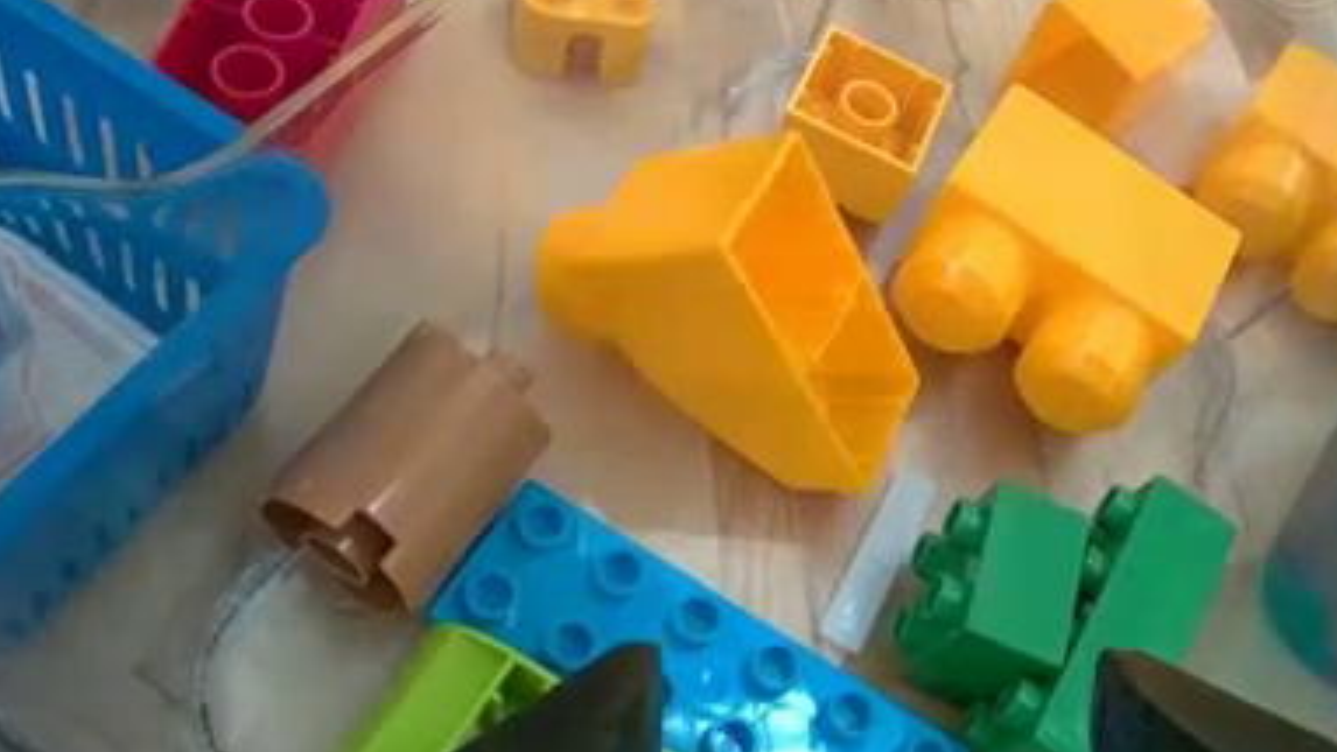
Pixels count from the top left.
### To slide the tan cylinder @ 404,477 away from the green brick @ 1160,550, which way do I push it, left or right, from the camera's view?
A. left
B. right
A

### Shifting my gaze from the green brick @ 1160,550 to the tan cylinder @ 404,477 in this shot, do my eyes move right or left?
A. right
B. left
B

